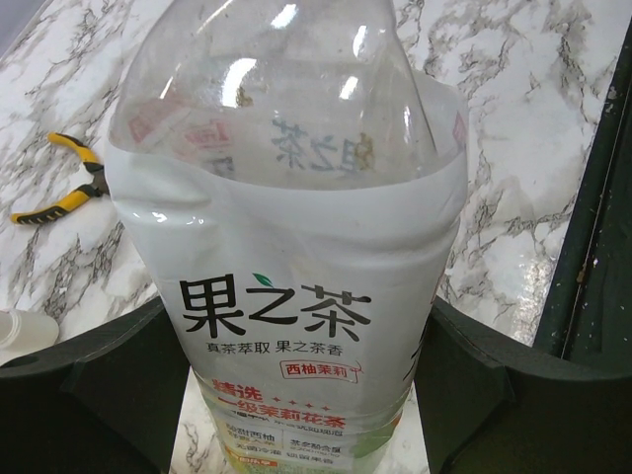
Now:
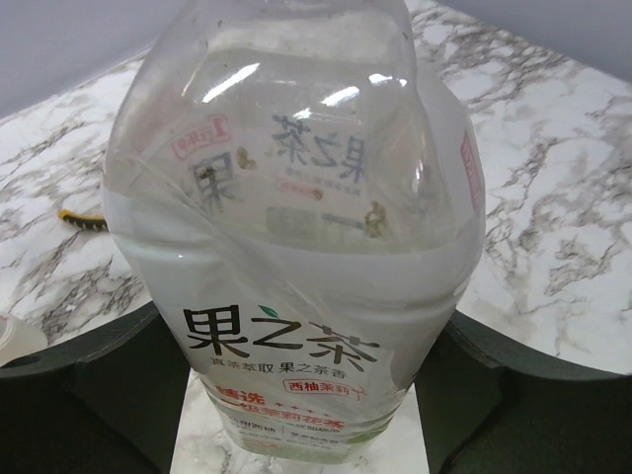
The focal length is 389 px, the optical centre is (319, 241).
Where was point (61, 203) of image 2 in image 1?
[10, 211]
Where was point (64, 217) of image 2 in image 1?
[18, 220]
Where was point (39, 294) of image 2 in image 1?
[30, 291]
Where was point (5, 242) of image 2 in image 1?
out of view
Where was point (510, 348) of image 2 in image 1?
on the gripper
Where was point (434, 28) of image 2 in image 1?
out of view
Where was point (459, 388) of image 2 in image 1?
on the gripper
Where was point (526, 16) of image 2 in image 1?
out of view
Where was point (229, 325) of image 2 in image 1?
on the gripper
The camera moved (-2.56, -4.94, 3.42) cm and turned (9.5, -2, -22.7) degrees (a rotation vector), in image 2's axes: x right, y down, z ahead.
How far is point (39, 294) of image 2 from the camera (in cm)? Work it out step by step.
In image 1: (30, 291)
Lens distortion: small
Corrected for the turn = (30, 291) rotated by (-9.5, 2, 22.7) degrees = (38, 241)
Disparity in y = 241 - 294 = -53 px
Pixels from centre = 241 - 241 = 0 px
Depth = (focal length × move down - pixels from centre × move ahead) / disparity = (389 × (-4.94) - 0 × 3.42) / (-53) = (-1921.66 - 0) / (-53) = -1921.66 / (-53) = 36.3 cm
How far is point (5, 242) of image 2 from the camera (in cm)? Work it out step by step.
In image 1: out of view, so can't triangulate
Depth ≈ 38.6 cm
